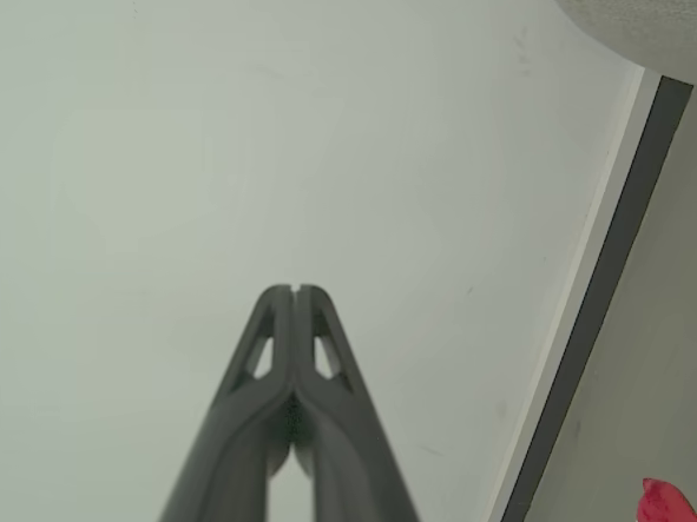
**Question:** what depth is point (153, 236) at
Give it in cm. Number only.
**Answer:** 66.5

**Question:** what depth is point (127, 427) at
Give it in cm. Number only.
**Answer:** 78.6

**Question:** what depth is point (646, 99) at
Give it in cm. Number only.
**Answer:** 66.9

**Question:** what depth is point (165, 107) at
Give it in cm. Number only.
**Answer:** 60.2

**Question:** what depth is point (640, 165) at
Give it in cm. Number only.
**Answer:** 71.0

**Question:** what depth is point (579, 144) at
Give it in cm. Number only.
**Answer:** 69.4

